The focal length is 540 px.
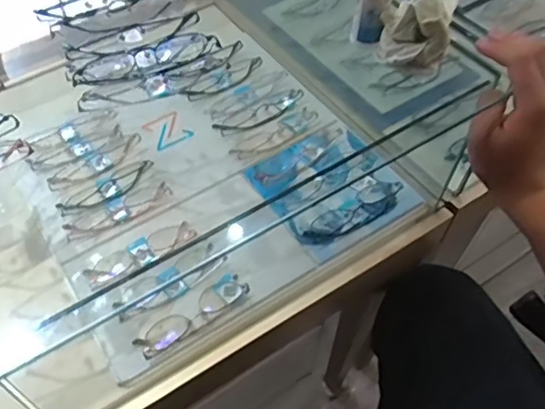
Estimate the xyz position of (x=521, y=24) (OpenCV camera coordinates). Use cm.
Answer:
(38.8, -28.4, 89.8)

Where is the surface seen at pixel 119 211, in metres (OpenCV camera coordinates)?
(-0.187, 0.009, 0.648)

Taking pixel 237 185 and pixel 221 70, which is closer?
pixel 237 185

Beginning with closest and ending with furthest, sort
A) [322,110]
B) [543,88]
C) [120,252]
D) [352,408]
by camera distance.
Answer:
[543,88], [120,252], [322,110], [352,408]

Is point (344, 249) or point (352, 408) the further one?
point (352, 408)

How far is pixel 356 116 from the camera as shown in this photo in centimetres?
77.4

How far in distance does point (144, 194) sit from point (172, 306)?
0.16 metres

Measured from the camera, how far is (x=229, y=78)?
31.46 inches

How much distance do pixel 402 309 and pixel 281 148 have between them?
0.29 m

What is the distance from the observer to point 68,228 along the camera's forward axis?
63.6 cm

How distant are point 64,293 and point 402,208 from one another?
16.38 inches

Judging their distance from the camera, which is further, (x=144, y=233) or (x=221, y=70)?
(x=221, y=70)

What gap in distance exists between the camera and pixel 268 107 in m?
0.75

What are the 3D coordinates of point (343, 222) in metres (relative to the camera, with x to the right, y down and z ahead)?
(0.082, 0.021, 0.661)

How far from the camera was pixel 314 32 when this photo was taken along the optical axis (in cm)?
86.7

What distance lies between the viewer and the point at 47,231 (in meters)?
0.64

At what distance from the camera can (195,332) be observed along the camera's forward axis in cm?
57.1

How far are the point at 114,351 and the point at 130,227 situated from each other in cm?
14.9

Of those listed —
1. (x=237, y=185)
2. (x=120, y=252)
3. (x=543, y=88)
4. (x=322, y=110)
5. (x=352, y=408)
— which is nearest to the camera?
(x=543, y=88)

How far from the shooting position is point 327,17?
2.916ft

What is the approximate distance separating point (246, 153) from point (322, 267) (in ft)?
0.61

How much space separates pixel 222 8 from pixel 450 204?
489mm

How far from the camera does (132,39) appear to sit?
1.756 ft
